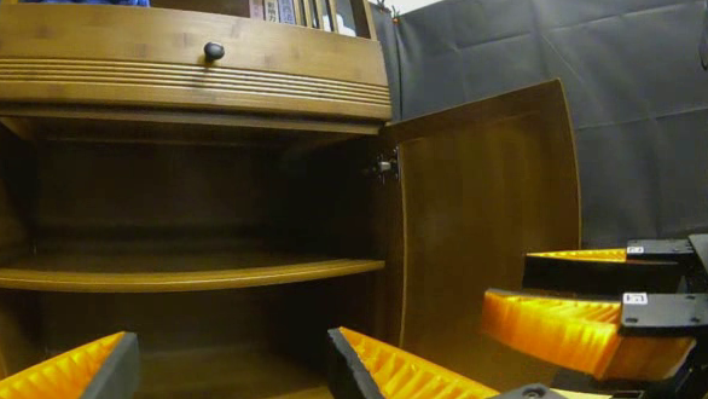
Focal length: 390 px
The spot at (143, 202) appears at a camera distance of 65.7 centimeters.
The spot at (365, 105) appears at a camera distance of 54.4 centimeters.
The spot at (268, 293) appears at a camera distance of 83.2 centimeters.
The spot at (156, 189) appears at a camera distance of 67.0 centimeters.
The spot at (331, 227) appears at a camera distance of 69.4 centimeters.
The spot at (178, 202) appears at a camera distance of 69.4 centimeters.
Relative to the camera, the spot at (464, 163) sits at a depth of 46.7 centimeters.
